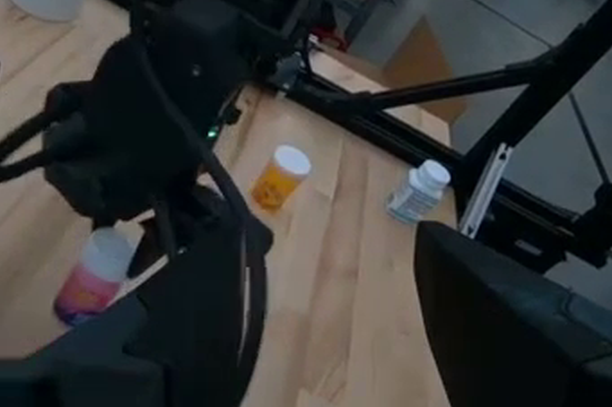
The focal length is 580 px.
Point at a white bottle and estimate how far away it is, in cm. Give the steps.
Position in the image: (413, 199)
Opposite edges: (399, 218), (442, 165)
Span in pixels = sqrt((442 - 399)^2 + (218 - 165)^2) = 68 px
Physical span: about 9.0 cm
Depth = focal length * physical span / span in pixels = 580 * 9.0 / 68 = 76.8 cm
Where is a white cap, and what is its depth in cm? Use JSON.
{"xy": [293, 162], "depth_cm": 64.5}
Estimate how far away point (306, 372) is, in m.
0.541
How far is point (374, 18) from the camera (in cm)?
334.7
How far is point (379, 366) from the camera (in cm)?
58.8
